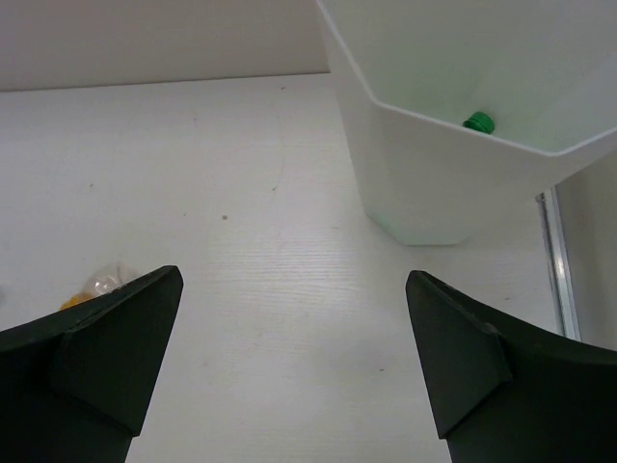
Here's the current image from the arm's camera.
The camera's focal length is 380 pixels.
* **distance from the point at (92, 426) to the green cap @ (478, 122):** 43.9 centimetres
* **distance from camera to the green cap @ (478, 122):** 41.5 centimetres
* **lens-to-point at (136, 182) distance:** 52.8 centimetres
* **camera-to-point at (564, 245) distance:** 42.7 centimetres
